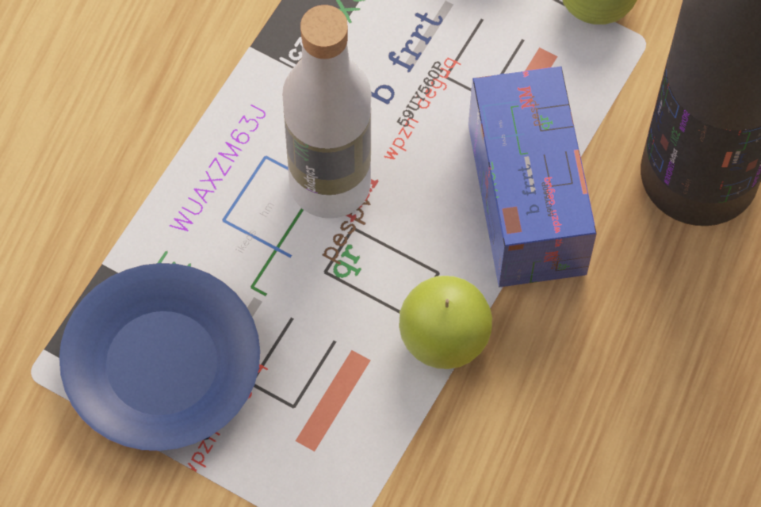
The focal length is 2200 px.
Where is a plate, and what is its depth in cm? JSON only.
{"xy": [159, 356], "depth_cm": 155.4}
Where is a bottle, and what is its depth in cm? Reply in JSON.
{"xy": [327, 120], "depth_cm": 146.7}
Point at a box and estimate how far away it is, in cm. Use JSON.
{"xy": [531, 177], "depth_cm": 153.3}
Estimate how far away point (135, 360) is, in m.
1.553
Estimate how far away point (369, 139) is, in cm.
153.4
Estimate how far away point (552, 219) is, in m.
1.520
